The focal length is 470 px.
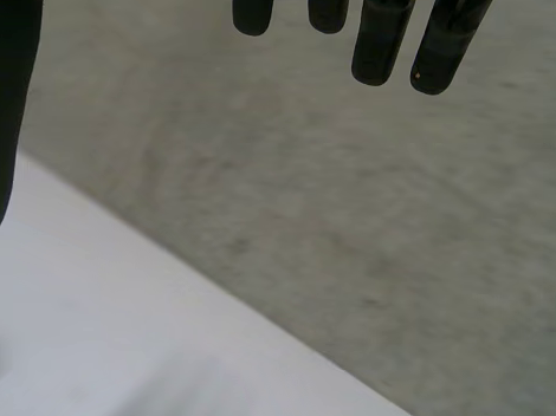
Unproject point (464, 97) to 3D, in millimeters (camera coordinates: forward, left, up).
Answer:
(619, -239, 143)

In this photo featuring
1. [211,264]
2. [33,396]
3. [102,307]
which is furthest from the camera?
[211,264]

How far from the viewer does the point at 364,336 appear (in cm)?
68.9

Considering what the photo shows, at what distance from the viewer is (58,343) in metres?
0.463

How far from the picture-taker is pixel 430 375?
2.236 feet

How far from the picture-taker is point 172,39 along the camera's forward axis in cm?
67.1

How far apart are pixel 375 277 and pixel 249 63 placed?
1.155 feet

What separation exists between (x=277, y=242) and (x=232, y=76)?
0.251m

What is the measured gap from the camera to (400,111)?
2.082ft

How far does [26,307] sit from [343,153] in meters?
0.440

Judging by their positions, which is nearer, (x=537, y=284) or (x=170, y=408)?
(x=170, y=408)

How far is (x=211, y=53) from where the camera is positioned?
0.664 m

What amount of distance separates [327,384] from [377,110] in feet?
1.247

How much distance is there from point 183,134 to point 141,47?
0.146 meters

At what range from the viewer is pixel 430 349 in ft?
2.218

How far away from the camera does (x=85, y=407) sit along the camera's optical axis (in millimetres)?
424

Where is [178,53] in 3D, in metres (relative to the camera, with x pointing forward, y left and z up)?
(0.673, 0.148, 0.228)

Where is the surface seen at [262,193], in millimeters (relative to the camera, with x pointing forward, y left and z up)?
(683, 24, 22)

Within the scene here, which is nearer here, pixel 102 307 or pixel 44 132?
pixel 102 307

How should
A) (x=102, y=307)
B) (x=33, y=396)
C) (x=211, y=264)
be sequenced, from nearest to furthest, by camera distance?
(x=33, y=396) < (x=102, y=307) < (x=211, y=264)

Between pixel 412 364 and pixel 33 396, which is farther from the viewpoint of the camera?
pixel 412 364

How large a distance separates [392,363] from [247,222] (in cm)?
28.9

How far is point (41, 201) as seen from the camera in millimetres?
648
